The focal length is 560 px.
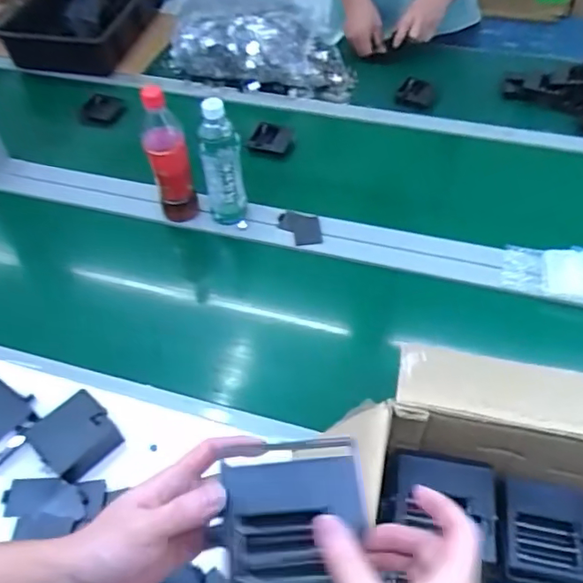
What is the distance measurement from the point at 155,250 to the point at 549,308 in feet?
2.504

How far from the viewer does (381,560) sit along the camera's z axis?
0.371m

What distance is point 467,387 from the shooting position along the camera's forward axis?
0.515 meters

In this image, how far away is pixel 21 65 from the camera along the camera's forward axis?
1.376m

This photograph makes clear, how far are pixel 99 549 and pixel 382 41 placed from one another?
1.262 m

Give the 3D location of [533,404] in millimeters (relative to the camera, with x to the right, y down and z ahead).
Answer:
(213, 99, 492)

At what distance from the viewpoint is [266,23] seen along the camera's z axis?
4.037ft

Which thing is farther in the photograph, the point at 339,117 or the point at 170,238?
the point at 339,117

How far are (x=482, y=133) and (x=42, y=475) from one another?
1.005 meters

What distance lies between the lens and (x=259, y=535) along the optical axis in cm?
35.5

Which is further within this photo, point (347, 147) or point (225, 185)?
point (347, 147)

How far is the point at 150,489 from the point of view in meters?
0.371

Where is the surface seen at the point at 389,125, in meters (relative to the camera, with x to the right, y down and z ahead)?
(0.208, -0.353, 1.192)

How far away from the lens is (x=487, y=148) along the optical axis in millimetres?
1152

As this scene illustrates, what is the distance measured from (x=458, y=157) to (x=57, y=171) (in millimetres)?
817

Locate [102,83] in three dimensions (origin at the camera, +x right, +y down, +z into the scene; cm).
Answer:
(-43.8, -48.1, 129.2)

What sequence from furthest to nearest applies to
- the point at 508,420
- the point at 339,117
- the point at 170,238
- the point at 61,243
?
1. the point at 61,243
2. the point at 339,117
3. the point at 170,238
4. the point at 508,420

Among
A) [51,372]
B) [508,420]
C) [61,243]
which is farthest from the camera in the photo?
[61,243]

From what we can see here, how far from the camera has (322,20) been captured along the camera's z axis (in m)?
1.265

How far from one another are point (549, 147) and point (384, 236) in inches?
17.24

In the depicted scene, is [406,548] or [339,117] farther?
[339,117]

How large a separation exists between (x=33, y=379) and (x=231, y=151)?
0.453 m

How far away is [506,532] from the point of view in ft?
1.667
